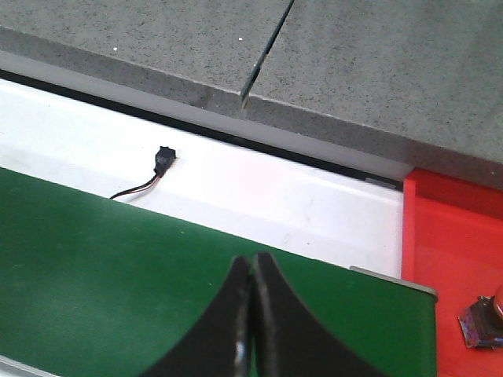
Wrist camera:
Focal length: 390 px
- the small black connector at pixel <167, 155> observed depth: 49 centimeters.
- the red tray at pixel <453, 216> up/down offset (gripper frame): Down by 14 centimeters.
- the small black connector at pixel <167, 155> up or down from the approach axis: Down.
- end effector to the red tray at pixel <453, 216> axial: 34 centimeters.
